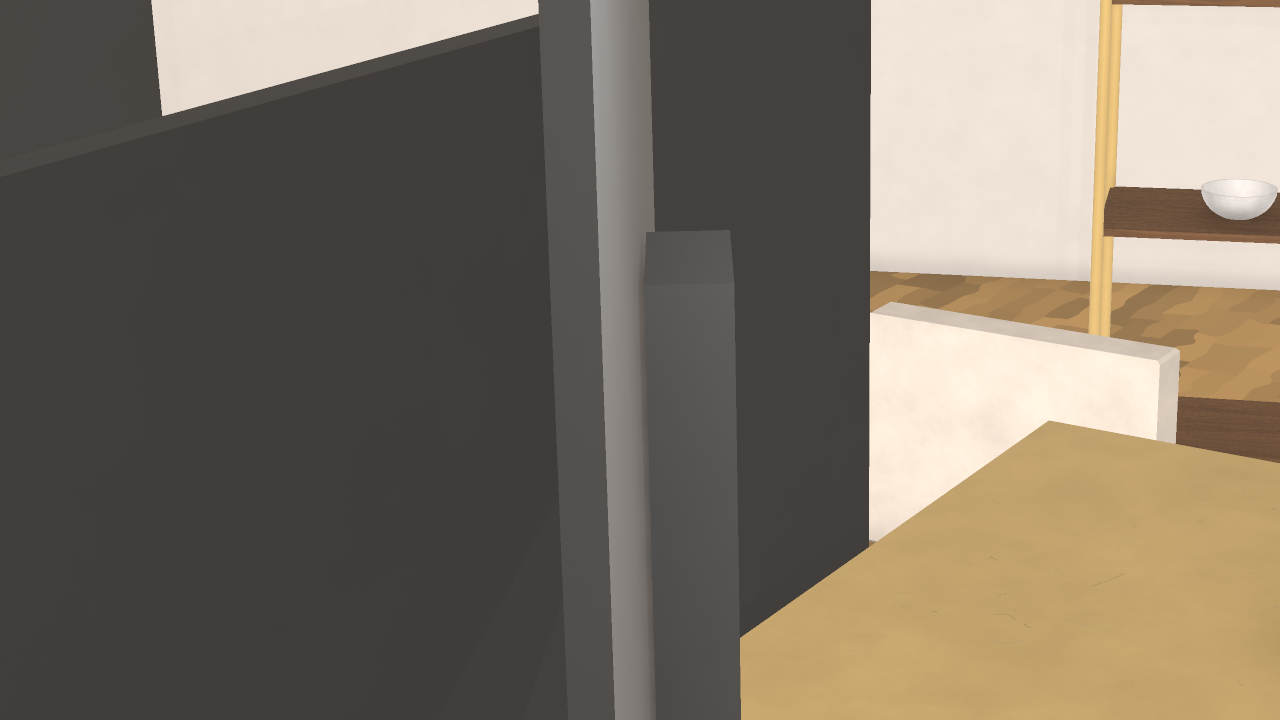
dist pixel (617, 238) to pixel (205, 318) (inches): 19.2
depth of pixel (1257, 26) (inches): 142.4
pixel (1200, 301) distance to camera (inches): 145.4
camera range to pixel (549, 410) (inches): 44.6
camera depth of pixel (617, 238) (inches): 18.3
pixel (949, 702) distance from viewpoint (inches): 39.6
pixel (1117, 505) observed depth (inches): 47.7
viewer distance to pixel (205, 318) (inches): 36.4
